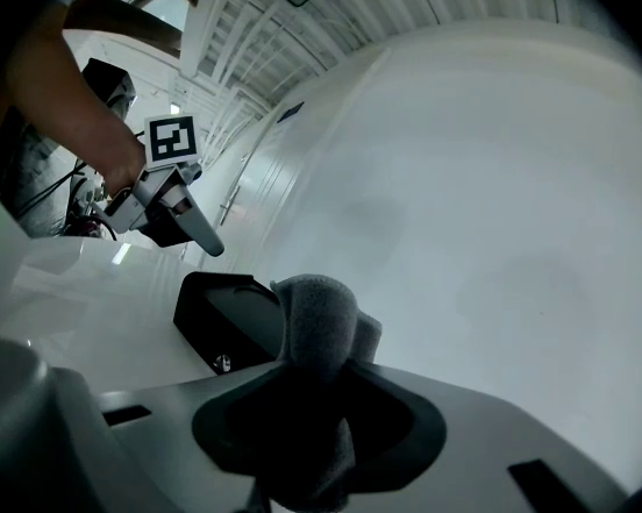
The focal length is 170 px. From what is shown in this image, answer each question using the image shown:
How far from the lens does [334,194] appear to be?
19.41 inches

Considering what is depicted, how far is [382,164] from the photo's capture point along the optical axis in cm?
41.7

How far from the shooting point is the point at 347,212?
441 millimetres

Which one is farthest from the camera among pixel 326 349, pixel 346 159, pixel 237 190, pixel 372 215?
pixel 237 190

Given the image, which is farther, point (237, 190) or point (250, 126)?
point (250, 126)

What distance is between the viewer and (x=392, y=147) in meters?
0.412

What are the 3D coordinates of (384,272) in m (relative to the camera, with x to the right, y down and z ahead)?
(0.124, 0.031, 0.330)

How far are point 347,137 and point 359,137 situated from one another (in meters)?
0.062

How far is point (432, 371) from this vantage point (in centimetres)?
21.8

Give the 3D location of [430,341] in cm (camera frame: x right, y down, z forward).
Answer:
(17.9, 13.4, 23.8)

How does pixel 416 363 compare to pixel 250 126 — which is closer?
pixel 416 363

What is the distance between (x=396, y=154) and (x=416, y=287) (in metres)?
0.335

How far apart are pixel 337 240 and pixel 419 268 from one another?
20.3 cm

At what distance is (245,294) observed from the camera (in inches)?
9.99

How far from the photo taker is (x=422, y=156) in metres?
0.349

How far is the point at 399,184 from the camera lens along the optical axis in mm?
367

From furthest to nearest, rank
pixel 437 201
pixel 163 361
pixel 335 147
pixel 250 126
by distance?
1. pixel 250 126
2. pixel 335 147
3. pixel 437 201
4. pixel 163 361

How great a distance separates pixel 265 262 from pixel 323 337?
584 millimetres

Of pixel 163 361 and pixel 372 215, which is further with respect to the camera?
pixel 372 215

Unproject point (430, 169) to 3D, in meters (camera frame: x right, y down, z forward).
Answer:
(0.235, -0.192, 0.328)

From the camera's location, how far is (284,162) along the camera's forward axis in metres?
0.838

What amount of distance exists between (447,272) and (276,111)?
2031 mm

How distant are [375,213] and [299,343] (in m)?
0.359
